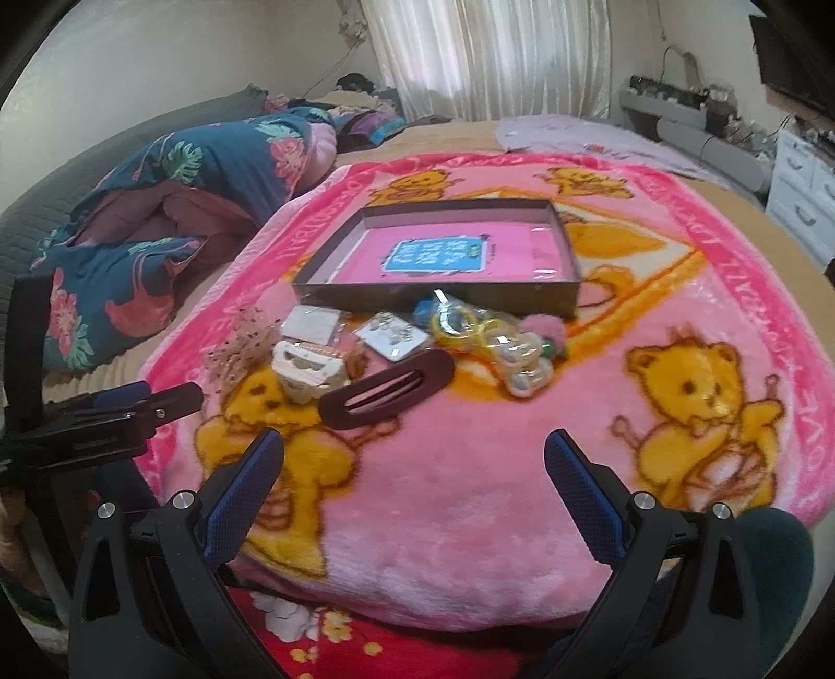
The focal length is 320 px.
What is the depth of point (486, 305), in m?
0.29
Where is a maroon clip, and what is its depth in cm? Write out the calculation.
Location: (384, 395)
Edges: (322, 421), (455, 363)
Apparent size = √((455 - 322)² + (421 - 363)²) = 145 px
Real size ≈ 11.0 cm
Depth = focal length × real size / apparent size = 320 × 11.0 / 145 = 24.3 cm
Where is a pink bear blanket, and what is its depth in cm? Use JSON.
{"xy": [439, 503], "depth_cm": 18.7}
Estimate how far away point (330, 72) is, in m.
1.97
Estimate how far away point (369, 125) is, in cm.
121.1
